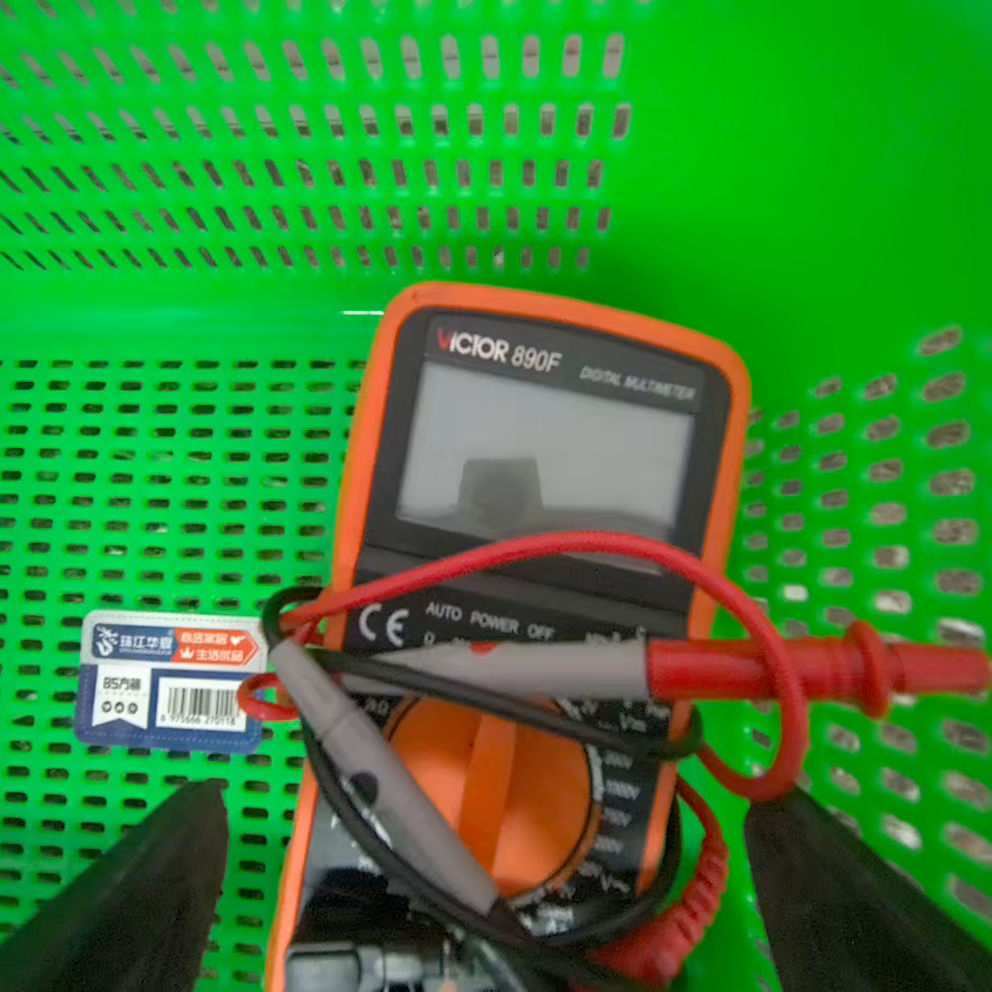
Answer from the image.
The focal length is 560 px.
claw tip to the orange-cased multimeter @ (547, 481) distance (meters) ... 0.057
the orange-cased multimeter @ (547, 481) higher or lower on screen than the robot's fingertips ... higher
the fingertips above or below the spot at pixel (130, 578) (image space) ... below
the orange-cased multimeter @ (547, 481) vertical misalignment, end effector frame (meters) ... 0.041 up
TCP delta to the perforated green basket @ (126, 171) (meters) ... 0.083 to the left, 0.093 up, 0.082 forward
